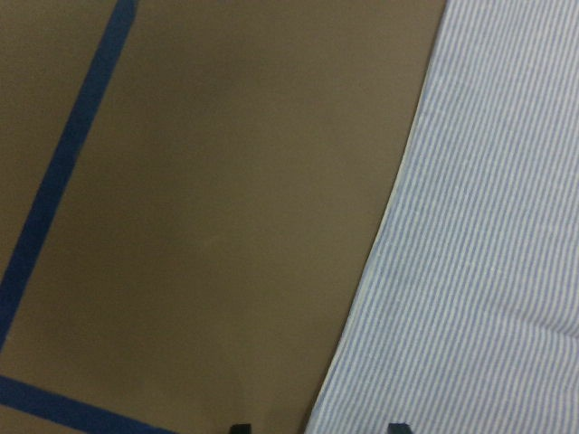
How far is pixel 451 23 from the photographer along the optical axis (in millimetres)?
180

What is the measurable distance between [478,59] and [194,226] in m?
0.137

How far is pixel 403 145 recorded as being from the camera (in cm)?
17.2

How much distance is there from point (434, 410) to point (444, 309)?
3.8 centimetres

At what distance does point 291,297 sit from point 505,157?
104 millimetres

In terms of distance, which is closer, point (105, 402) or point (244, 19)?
point (105, 402)

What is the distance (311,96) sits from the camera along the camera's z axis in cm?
17.4

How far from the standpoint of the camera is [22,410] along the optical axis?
154 mm

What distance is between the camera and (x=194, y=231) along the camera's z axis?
6.51 inches

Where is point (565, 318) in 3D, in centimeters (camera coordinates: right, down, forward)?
(10.6, 3.8, 16.2)

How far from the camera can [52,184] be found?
16.7 cm

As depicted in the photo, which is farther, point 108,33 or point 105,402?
point 108,33

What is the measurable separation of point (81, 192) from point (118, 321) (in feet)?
0.174

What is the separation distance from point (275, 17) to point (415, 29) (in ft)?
0.197

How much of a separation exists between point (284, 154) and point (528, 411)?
13.5 centimetres

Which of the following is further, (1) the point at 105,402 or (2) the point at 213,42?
(2) the point at 213,42

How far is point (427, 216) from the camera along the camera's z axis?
0.167 m

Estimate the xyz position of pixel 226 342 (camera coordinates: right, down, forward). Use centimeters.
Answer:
(-2.4, 4.7, 16.0)

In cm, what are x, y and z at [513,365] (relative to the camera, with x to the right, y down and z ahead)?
(8.5, 5.6, 15.9)

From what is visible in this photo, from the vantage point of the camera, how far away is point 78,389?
15.6 cm

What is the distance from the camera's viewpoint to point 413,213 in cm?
16.8
